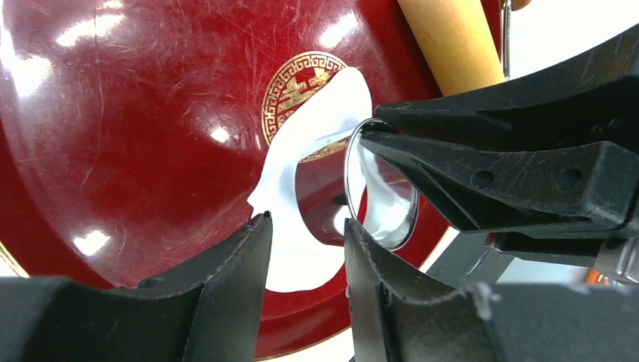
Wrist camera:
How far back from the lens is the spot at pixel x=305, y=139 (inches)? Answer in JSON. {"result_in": 7.8}
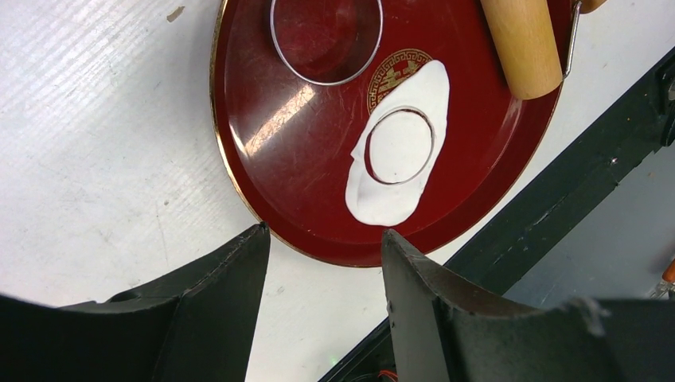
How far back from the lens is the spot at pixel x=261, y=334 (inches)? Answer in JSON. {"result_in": 13.1}
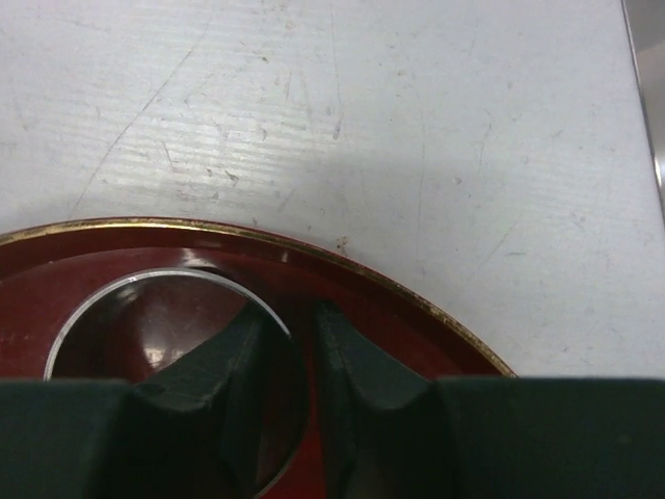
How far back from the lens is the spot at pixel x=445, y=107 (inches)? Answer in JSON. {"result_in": 6.0}
